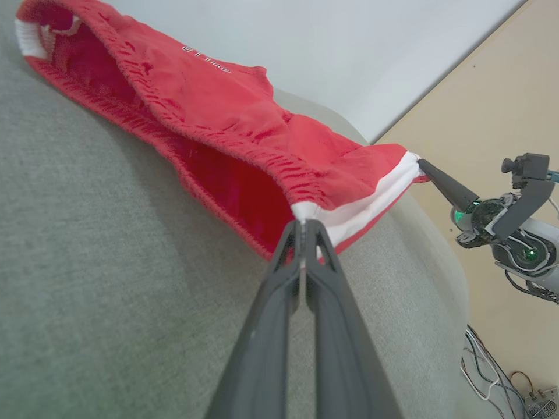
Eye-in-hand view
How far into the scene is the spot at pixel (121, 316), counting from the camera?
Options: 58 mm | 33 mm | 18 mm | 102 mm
102 mm
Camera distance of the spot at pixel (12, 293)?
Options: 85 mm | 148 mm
85 mm
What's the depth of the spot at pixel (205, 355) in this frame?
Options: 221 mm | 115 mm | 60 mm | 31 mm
115 mm
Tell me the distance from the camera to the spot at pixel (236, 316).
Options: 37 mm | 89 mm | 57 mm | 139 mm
139 mm
